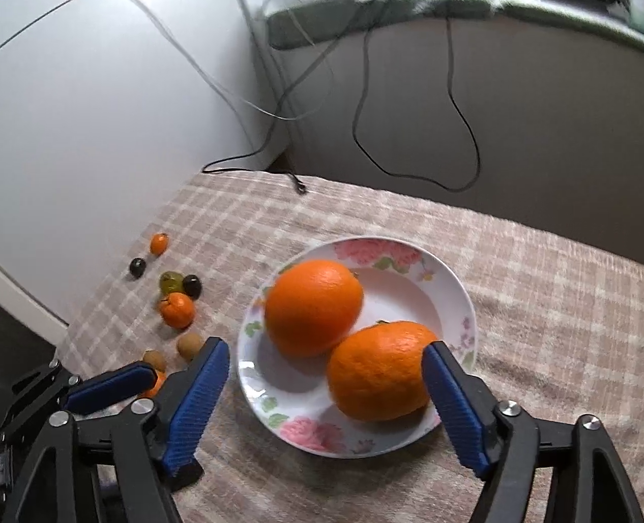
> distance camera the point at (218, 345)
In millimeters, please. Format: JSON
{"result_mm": 106}
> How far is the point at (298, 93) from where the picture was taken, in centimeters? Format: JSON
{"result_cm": 59}
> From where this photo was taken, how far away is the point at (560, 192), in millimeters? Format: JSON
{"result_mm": 448}
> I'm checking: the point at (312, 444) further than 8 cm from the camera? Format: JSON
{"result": true}
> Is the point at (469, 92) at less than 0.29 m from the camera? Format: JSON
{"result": false}
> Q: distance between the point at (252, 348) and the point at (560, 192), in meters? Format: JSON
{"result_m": 0.57}
